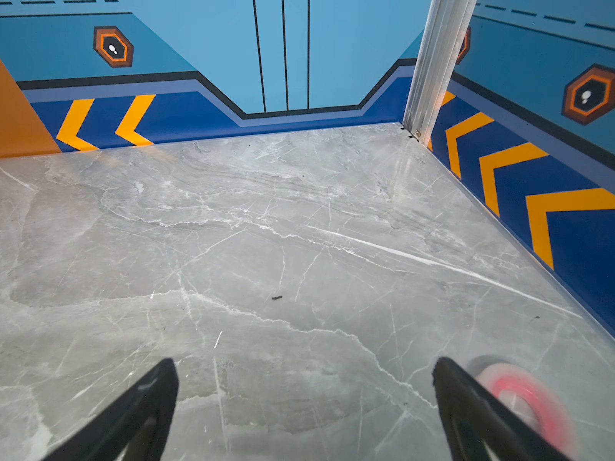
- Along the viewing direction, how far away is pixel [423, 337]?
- Approximately 18.9 cm.
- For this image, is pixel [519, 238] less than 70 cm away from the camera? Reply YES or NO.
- YES
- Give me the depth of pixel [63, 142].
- It's about 40.1 cm away.
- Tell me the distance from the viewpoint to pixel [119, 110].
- About 38.6 cm.
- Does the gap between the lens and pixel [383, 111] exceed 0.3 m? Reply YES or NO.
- YES
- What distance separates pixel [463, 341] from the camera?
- Pixel [463, 341] sits about 18.7 cm away.
